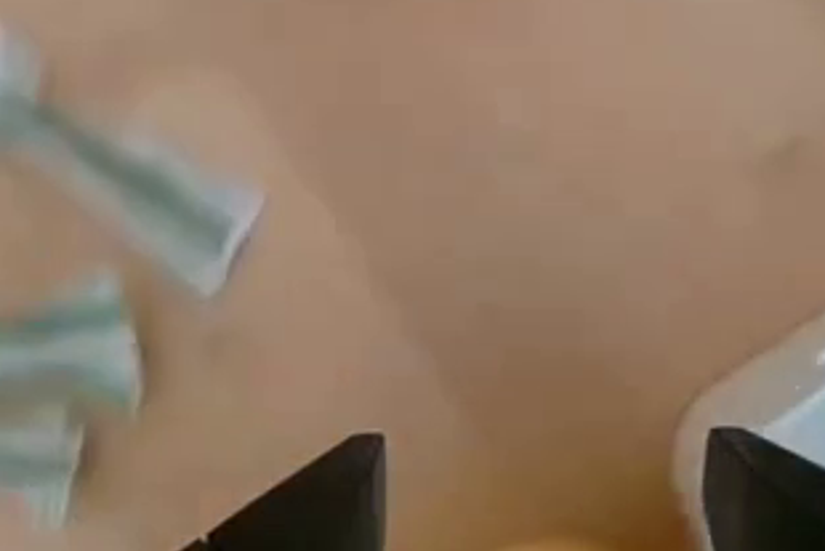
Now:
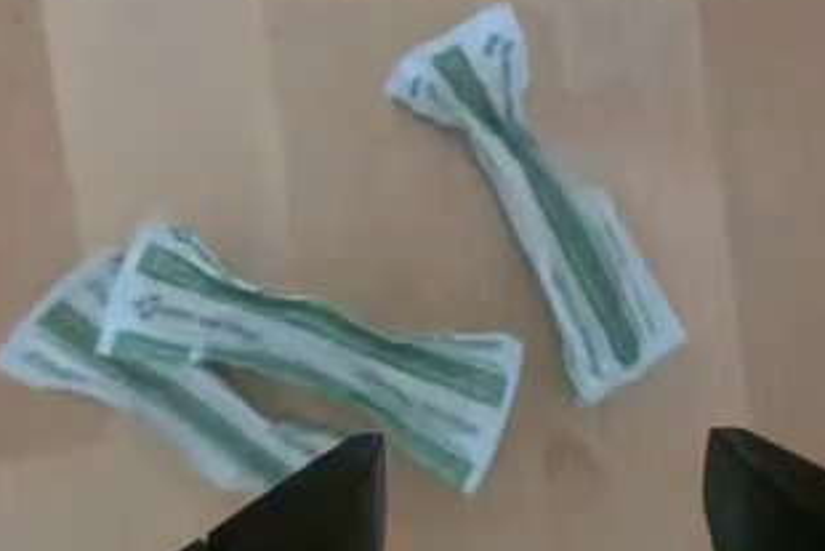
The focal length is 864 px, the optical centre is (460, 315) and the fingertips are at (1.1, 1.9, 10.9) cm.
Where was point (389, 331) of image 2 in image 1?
[23, 310]
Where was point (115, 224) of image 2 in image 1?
out of view
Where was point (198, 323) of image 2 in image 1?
out of view
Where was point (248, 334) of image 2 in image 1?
out of view
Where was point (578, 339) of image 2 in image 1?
[173, 249]
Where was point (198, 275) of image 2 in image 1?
out of view
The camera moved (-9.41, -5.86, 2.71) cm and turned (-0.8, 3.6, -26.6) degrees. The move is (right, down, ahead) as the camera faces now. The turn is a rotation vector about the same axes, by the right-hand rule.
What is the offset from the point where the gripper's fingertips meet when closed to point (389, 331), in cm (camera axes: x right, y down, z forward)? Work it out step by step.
Match in image 1: (23, 310)
Lens distortion: small
Corrected for the turn = (23, 310) rotated by (0.8, -3.6, 26.6) degrees = (7, 83)
Shift in x = 7 − 389 = -382 px
Pixels from centre = 7 − 460 = -453 px
Depth = (focal length × move right − pixels from centre × move ahead) ÷ shift = (864 × (-9.41) − (-453) × 2.71) ÷ (-382) = (-8130.24 − (-1227.63)) ÷ (-382) = -6902.61 ÷ (-382) = 18.1 cm
Right of the camera = (x − centre x) × depth ÷ focal length = (389 − 460) × 18.1 ÷ 864 = -1.5 cm
Down from the camera = (y − centre y) × depth ÷ focal length = (331 − 315) × 18.1 ÷ 864 = 0.3 cm
Offset = (right, down, depth) − fingertips = (-1.5, 0.3, 18.1) − (1.1, 1.9, 10.9) = (-2.6, -1.6, 7.2) cm
Between the fingers? no
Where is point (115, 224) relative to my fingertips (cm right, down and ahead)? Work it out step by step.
Match in image 1: out of view, so can't triangulate
Estimated depth ≈ 18.2 cm
Right of the camera = (x − centre x) × depth ÷ focal length = (115 − 460) × 18.2 ÷ 864 = -7.3 cm
Down from the camera = (y − centre y) × depth ÷ focal length = (224 − 315) × 18.2 ÷ 864 = -1.9 cm
Offset = (right, down, depth) − fingertips = (-7.3, -1.9, 18.2) − (1.1, 1.9, 10.9) = (-8.4, -3.8, 7.3) cm
Between the fingers? no
